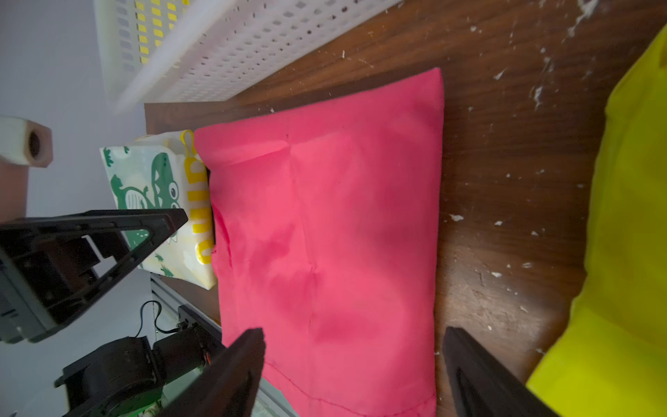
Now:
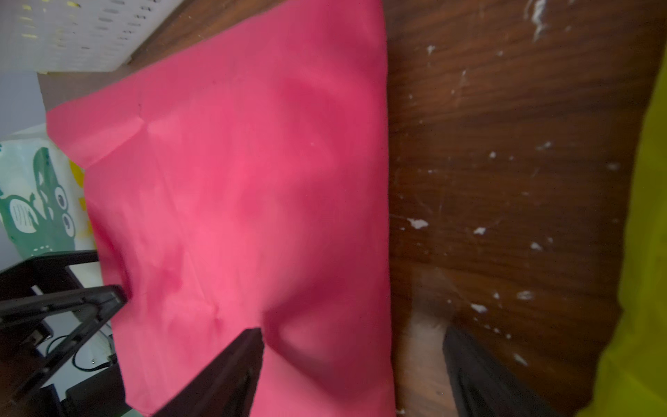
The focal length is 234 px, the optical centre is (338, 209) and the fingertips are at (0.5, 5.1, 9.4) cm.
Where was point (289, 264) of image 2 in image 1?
[373, 237]
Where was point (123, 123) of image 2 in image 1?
[263, 142]
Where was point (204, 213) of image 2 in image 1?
[319, 203]
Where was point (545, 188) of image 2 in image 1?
[540, 197]
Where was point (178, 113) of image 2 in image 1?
[313, 142]
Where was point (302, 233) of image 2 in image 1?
[383, 218]
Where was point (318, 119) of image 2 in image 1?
[399, 151]
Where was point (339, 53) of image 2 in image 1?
[415, 115]
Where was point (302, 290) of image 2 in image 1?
[381, 255]
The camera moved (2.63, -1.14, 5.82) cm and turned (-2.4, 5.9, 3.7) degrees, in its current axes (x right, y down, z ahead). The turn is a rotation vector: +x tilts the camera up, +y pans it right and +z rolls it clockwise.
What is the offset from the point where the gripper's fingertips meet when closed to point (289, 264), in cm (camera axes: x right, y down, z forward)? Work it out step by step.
Same point in image 1: (373, 237)
Lens distortion: small
Corrected for the turn = (373, 237) rotated by (2.4, -5.9, -3.7) degrees = (350, 225)
Disparity in x = 350 - 289 = 61 px
Pixels from centre = 350 - 338 = 12 px
Depth = (focal length * move right - pixels from centre * move ahead) / disparity = (234 * 2.63 - 12 * 5.82) / 61 = (615.42 - 69.84) / 61 = 545.58 / 61 = 8.9 cm
Right of the camera = (x - centre x) * depth / focal length = (289 - 338) * 8.9 / 234 = -1.9 cm
Down from the camera = (y - centre y) * depth / focal length = (264 - 209) * 8.9 / 234 = 2.1 cm
From the fingertips = (right, down, depth) - fingertips = (-1.9, 2.1, 8.9) - (0.5, 5.1, 9.4) = (-2.4, -3.0, -0.5) cm
Is that point where the fingertips would close? no
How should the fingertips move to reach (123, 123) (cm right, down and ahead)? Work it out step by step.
Same point in image 1: (263, 142)
Lens distortion: small
Corrected for the turn = (263, 142) rotated by (2.4, -5.9, -3.7) degrees = (229, 134)
Disparity in x = 229 - 123 = 106 px
Pixels from centre = 229 - 338 = -109 px
Depth = (focal length * move right - pixels from centre * move ahead) / disparity = (234 * 2.63 - (-109) * 5.82) / 106 = (615.42 - (-634.38)) / 106 = 1249.8 / 106 = 11.8 cm
Right of the camera ≈ -10.9 cm
Down from the camera ≈ -4.0 cm
From the fingertips = (right, down, depth) - fingertips = (-10.9, -4.0, 11.8) - (0.5, 5.1, 9.4) = (-11.4, -9.1, 2.4) cm
Is that point where the fingertips would close? no
